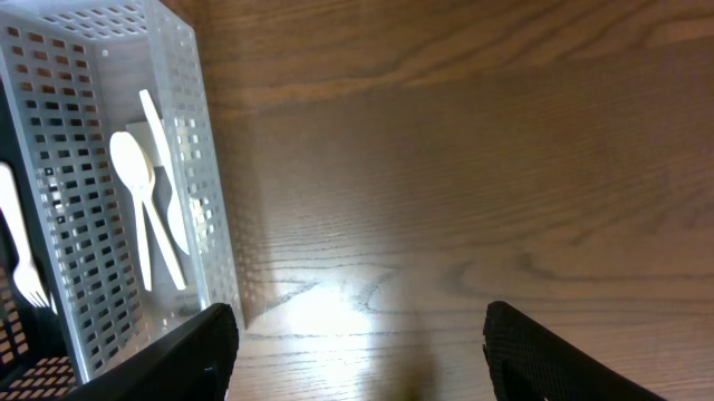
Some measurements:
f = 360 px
How far from the tips of my gripper is the white spoon @ [132, 165] in cm?
33.3
